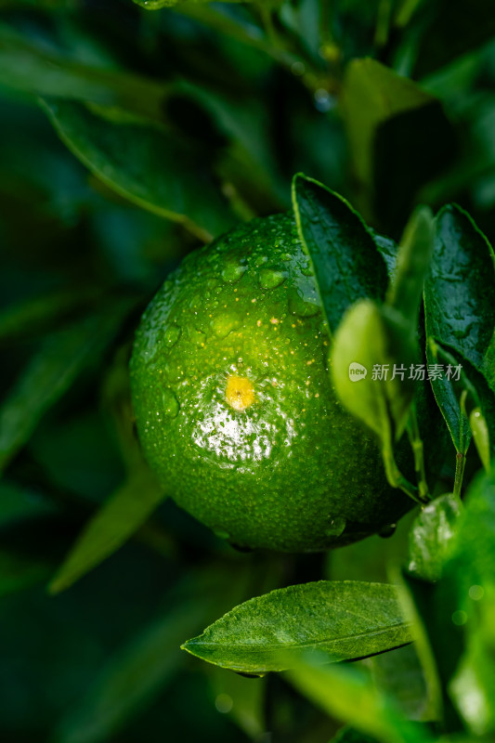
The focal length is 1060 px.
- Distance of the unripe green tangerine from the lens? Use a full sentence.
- Seen from the camera, the unripe green tangerine lies at a depth of 199 mm.
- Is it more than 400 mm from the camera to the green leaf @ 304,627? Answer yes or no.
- no
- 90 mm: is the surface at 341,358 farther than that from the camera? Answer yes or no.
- yes
